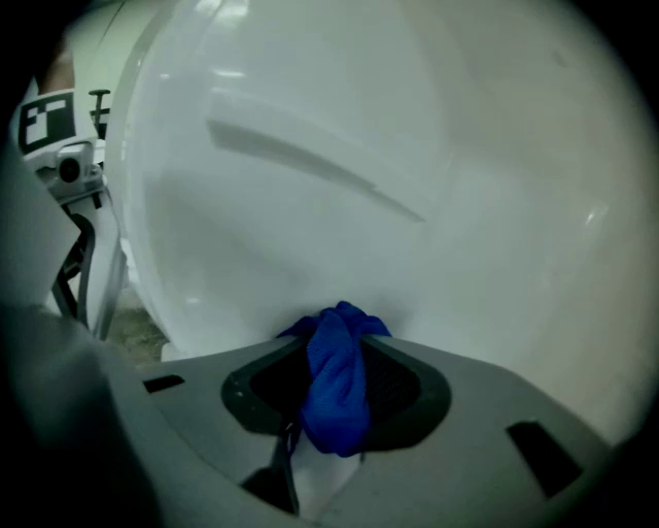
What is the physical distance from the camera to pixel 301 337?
9.6 cm

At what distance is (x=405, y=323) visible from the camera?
4.96 inches

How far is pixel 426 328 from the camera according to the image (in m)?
0.119

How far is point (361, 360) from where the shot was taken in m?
0.095

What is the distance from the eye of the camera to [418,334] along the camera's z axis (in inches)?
4.79

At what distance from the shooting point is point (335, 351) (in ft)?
0.304

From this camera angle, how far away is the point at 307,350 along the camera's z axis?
90 millimetres

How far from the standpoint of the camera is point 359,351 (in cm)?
9.6

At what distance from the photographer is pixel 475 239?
0.105 meters
